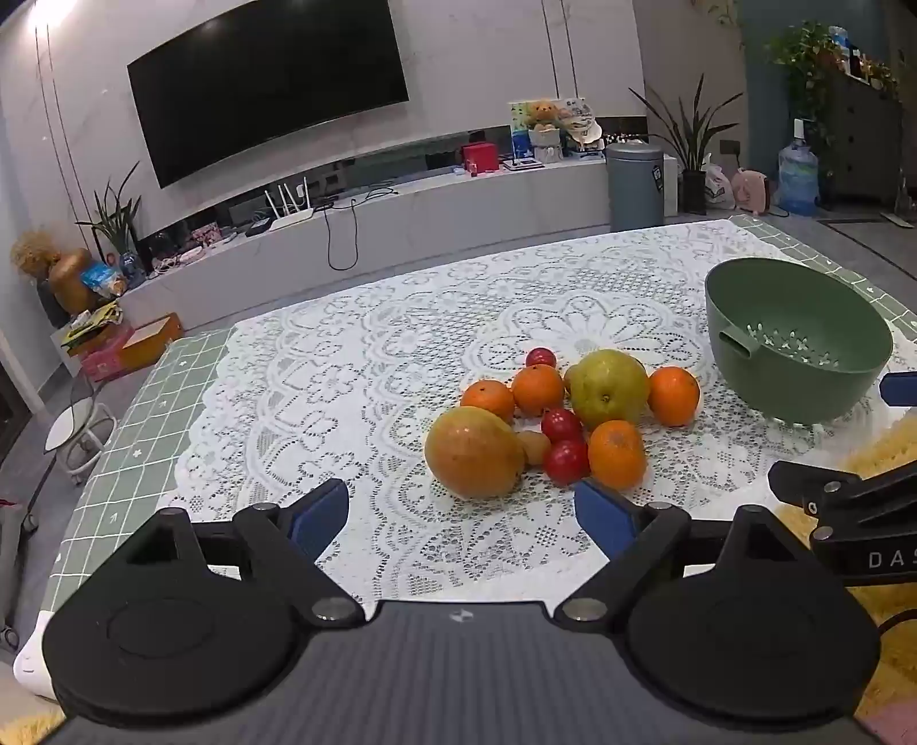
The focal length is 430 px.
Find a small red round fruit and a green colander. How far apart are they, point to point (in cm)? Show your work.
Small red round fruit: at (559, 423), depth: about 31.3 cm
Green colander: at (797, 342), depth: about 35.7 cm
Gap across the image: about 30.1 cm
Depth gap = 35.7 - 31.3 = 4.4 cm
Distance = sqrt(gap across the image^2 + depth gap^2) = sqrt(30.1^2 + 4.4^2) = 30.4 cm
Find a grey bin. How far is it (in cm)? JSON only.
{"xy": [635, 164], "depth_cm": 144.5}
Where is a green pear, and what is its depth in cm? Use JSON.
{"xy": [609, 384], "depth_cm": 28.9}
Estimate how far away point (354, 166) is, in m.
1.76
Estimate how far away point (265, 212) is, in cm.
175.3
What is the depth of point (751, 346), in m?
0.25
